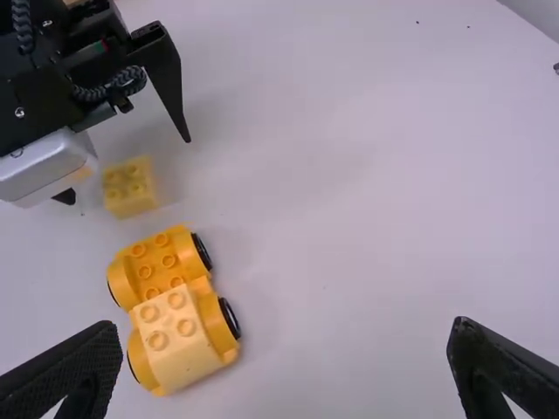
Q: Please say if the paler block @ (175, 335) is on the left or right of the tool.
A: That's left.
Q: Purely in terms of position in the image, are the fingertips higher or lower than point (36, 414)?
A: In the image, the fingertips appear higher than point (36, 414).
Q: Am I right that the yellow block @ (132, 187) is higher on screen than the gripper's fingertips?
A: Yes.
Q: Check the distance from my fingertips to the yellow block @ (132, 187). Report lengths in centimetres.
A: It's 19.3 cm.
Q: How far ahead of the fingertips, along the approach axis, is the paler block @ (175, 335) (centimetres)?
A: 6.2 cm ahead.
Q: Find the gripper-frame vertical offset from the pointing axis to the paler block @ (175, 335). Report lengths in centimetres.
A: You'd move 6.2 cm down.
